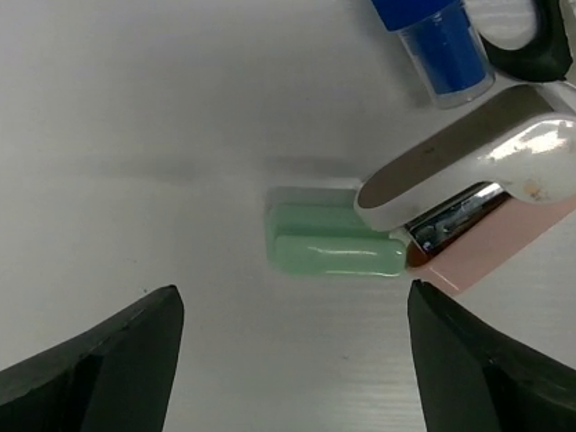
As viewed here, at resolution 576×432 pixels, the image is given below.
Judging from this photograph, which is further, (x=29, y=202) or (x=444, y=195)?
(x=29, y=202)

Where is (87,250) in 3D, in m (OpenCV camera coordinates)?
(-0.073, 0.013, 0.203)

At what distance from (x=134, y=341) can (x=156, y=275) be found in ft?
0.315

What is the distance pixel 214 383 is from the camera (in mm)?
230

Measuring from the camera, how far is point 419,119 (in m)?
0.166

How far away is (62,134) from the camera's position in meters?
0.181

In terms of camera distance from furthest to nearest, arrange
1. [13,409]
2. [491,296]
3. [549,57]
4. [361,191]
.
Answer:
[491,296], [361,191], [549,57], [13,409]

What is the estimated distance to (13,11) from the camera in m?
0.164

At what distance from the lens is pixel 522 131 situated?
137 mm

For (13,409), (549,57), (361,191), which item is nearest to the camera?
(13,409)

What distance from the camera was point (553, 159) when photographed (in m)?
0.140

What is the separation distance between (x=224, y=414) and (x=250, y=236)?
0.094 meters

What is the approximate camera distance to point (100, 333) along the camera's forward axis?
10.7 centimetres

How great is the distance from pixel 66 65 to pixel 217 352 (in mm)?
120

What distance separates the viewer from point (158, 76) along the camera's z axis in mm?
169

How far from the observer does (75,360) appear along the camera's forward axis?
9.3 centimetres

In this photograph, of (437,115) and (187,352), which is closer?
(437,115)

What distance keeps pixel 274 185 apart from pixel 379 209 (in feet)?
0.136

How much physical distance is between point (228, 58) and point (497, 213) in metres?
0.091

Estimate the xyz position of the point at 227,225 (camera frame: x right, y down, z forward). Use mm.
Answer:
(-21, 3, 192)

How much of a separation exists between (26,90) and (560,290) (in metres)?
0.193

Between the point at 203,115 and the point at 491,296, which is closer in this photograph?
the point at 203,115

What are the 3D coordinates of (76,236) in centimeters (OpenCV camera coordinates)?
(-7.6, 0.8, 20.1)
